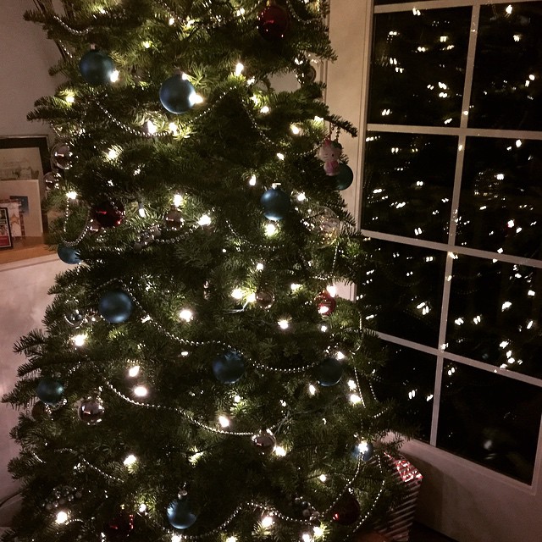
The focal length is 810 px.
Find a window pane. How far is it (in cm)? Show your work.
Position in the image: (419, 67)
Edge pixels: (403, 124), (435, 9)
Apparent size = sqrt((435 - 403)**2 + (124 - 9)**2) = 119 px
Real size ~ 30.6 cm
Distance from the camera = focal length * real size / apparent size = 810 * 30.6 / 119 = 208.3 cm
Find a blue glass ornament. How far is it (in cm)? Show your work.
Position in the image: (177, 94)
Edge pixels: (171, 77), (184, 112)
Apparent size = sqrt((184 - 171)**2 + (112 - 77)**2) = 37 px
Real size ~ 7.0 cm
Distance from the camera = focal length * real size / apparent size = 810 * 7.0 / 37 = 153.2 cm
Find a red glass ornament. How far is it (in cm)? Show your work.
Position in the image: (345, 510)
Edge pixels: (340, 524), (352, 494)
Apparent size = sqrt((352 - 340)**2 + (524 - 494)**2) = 32 px
Real size ~ 6.9 cm
Distance from the camera = focal length * real size / apparent size = 810 * 6.9 / 32 = 174.7 cm
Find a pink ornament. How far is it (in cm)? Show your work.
Position in the image: (330, 156)
Edge pixels: (328, 137), (331, 174)
Apparent size = sqrt((331 - 328)**2 + (174 - 137)**2) = 37 px
Real size ~ 7.8 cm
Distance from the camera = focal length * real size / apparent size = 810 * 7.8 / 37 = 170.8 cm
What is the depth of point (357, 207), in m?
2.267
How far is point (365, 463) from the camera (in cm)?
182.5
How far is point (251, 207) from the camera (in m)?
1.648
